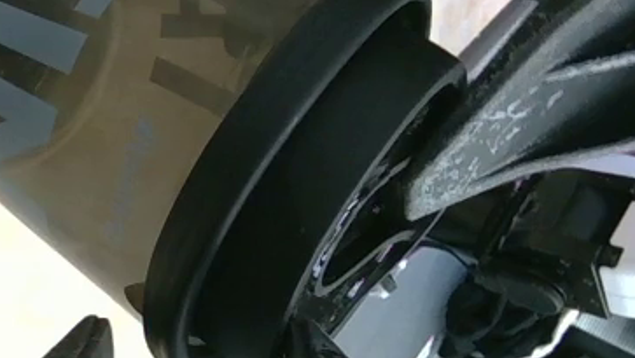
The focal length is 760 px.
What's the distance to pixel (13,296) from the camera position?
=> ~232 mm
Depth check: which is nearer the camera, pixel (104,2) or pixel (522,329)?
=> pixel (104,2)
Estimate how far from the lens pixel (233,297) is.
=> ~124 mm
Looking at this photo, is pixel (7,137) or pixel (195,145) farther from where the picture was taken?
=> pixel (7,137)
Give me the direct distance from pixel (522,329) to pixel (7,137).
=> ~874 mm
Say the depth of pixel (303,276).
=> ~120 mm
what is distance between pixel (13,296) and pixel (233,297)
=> ~139 mm
